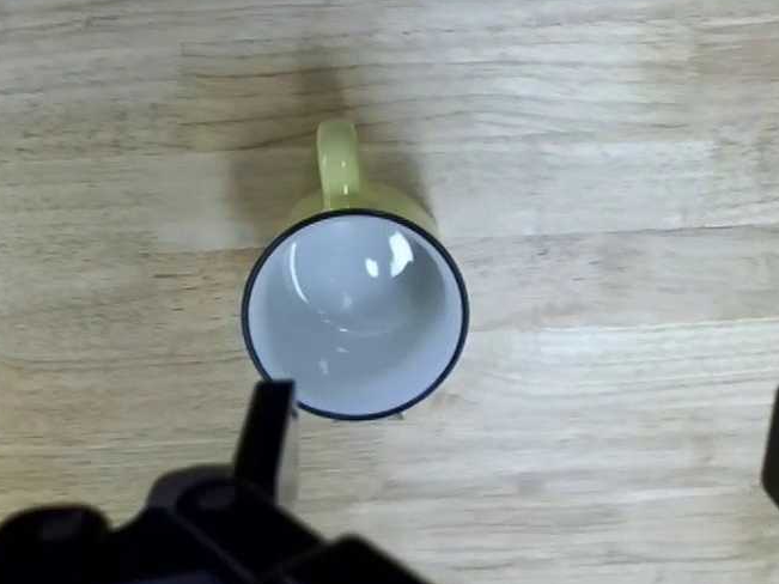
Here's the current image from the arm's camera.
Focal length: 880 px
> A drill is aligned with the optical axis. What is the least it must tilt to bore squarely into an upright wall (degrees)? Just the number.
70
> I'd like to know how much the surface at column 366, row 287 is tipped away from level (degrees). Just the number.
12
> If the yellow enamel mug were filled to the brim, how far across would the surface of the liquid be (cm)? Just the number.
9
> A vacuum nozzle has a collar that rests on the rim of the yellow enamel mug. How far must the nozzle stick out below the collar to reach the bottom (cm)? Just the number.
8
